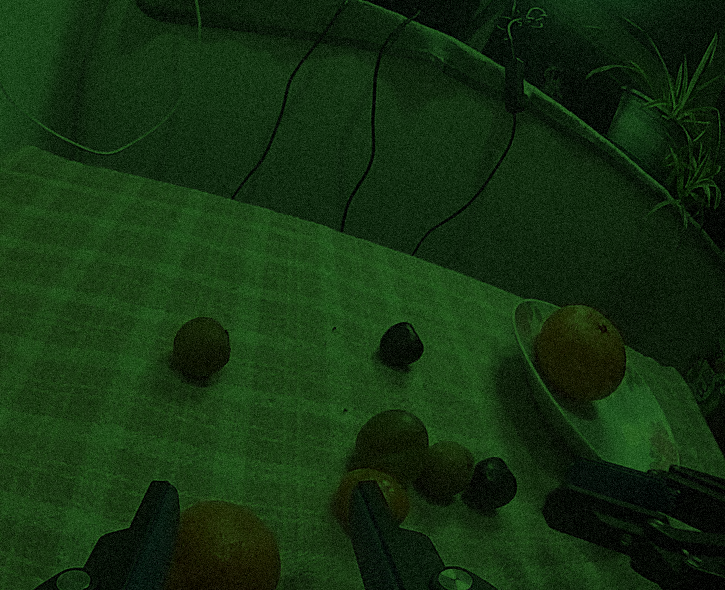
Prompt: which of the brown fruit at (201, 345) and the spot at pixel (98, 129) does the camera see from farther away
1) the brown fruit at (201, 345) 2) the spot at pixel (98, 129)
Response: 2

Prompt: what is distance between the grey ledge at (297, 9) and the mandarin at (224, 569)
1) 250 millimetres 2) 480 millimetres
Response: 2

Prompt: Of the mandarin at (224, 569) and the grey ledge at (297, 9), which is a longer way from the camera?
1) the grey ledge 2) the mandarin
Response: 1

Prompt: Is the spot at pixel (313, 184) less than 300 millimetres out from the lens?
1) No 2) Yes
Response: 1

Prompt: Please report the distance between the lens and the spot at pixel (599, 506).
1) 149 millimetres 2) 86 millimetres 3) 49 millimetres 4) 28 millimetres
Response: 1

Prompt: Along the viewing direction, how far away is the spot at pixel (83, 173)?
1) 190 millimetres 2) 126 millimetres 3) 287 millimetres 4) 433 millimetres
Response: 3

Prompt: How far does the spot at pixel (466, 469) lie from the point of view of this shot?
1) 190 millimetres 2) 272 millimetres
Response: 1

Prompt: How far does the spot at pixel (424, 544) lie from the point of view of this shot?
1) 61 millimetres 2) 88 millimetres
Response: 2

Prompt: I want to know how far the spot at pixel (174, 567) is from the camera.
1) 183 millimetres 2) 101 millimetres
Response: 2

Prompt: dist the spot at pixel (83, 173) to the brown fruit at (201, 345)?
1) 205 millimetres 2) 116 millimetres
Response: 1

